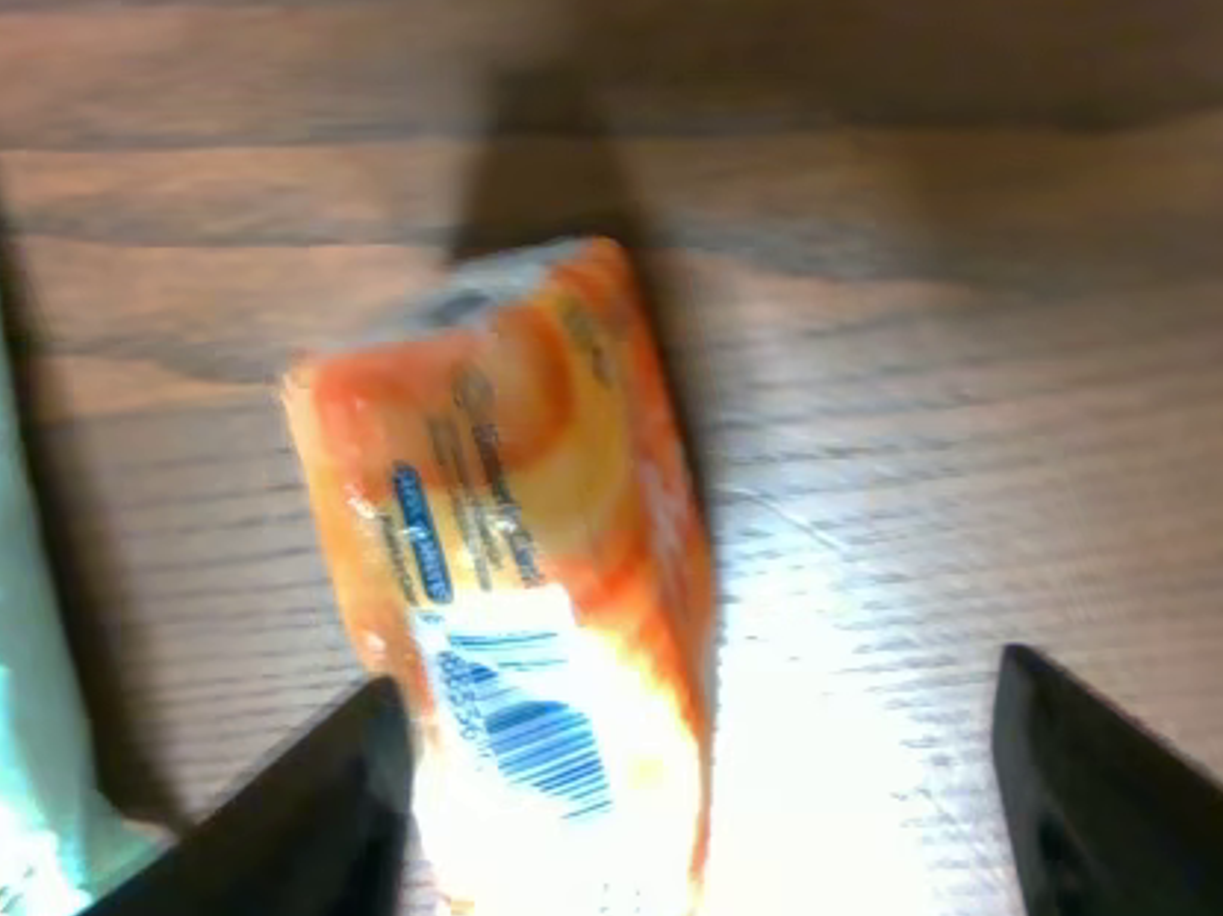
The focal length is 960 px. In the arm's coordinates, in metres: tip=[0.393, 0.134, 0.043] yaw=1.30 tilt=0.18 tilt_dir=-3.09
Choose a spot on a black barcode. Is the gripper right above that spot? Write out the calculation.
Black barcode: pixel (540, 734)
Where the gripper would land: (679, 719)
Error right in the image ≈ -0.014 m
Error up in the image ≈ 0.001 m
Image right, in the arm's axes = (cos(yaw), sin(yaw)) = (cos(1.30), sin(1.30)) = (0.267, 0.964)
Image up, in the arm's axes = (-sin(yaw), cos(yaw)) = (-0.964, 0.267)
Move = error right · image right + error up · image up = -0.014 · (0.267, 0.964) + 0.001 · (-0.964, 0.267) = (-0.005, -0.013) m
Goal = tip + move = (0.393, 0.134) + (-0.005, -0.013) = (0.388, 0.121) m
Distance to move = √((-0.005)² + (-0.013)²) = 0.014 m
Lined up (within 0.02 m)? 0.014 < 0.02, so yes
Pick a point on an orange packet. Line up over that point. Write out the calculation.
Orange packet: pixel (487, 434)
Where the gripper would land: (679, 719)
Error right in the image ≈ -0.017 m
Error up in the image ≈ 0.032 m
Image right, in the arm's axes = (cos(yaw), sin(yaw)) = (cos(1.30), sin(1.30)) = (0.267, 0.964)
Image up, in the arm's axes = (-sin(yaw), cos(yaw)) = (-0.964, 0.267)
Move = error right · image right + error up · image up = -0.017 · (0.267, 0.964) + 0.032 · (-0.964, 0.267) = (-0.035, -0.008) m
Goal = tip + move = (0.393, 0.134) + (-0.035, -0.008) = (0.358, 0.126) m
Distance to move = √((-0.035)² + (-0.008)²) = 0.036 m
Already lined up (within 0.02 m)? 0.036 ≥ 0.02, so no
